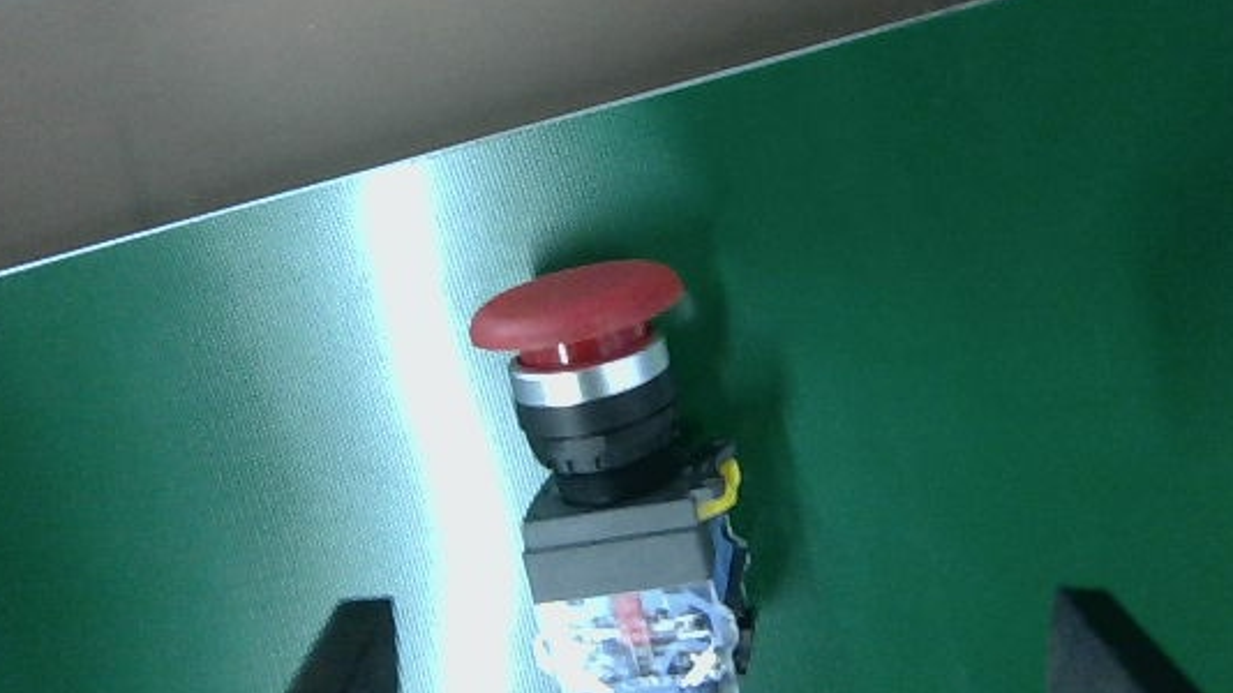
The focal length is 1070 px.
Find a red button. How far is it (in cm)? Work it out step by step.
Position in the image: (589, 313)
Edge pixels: (471, 338), (680, 297)
Span in the image = √((680 − 471)² + (338 − 297)²) = 213 px
True span ≈ 3.9 cm
Distance = focal length × true span / span in the image = 1070 × 3.9 / 213 = 19.6 cm
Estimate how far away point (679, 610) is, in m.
0.186
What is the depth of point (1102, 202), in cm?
19.2
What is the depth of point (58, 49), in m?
0.306
